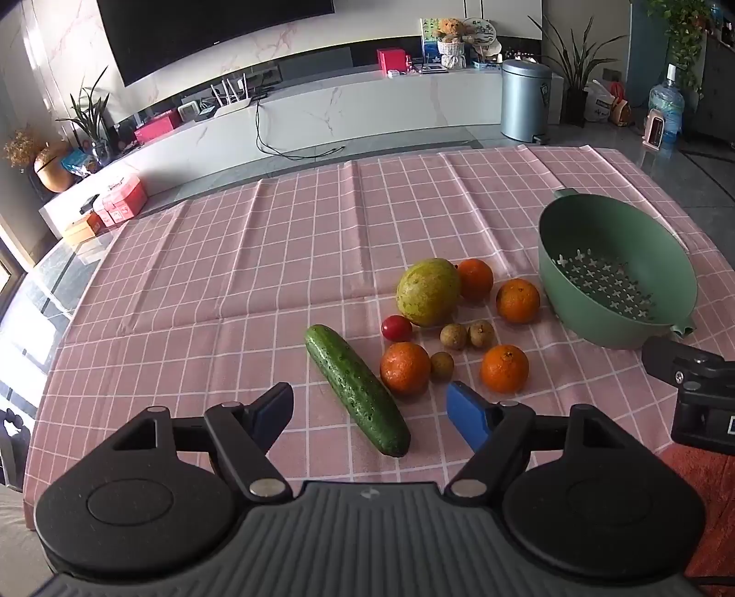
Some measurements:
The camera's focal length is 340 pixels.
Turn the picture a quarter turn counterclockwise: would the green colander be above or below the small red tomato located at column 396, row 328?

above

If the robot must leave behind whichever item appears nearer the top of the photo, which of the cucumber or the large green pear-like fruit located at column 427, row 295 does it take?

the cucumber

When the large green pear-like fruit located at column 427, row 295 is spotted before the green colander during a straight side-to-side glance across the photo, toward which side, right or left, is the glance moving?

right

